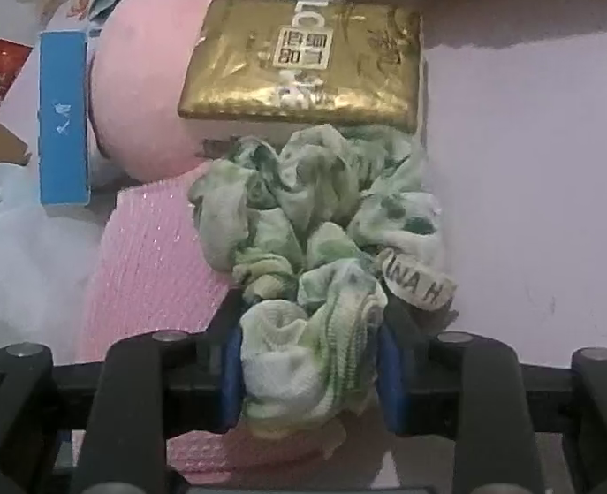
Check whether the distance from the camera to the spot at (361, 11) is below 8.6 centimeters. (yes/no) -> No.
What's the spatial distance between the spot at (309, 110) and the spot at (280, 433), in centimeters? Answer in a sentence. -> In the real scene, the spot at (309, 110) and the spot at (280, 433) are separated by 9.7 centimeters, point to point.
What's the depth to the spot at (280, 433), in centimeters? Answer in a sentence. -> The spot at (280, 433) lies at roughly 11.8 centimeters from the camera.
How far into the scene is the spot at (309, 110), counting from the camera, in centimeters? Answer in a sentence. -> The camera sees the spot at (309, 110) at a depth of 18.3 centimeters.
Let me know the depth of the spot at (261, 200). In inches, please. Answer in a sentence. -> In camera coordinates, the spot at (261, 200) has a depth of 5.4 inches.
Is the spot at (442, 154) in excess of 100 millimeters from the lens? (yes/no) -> Yes.
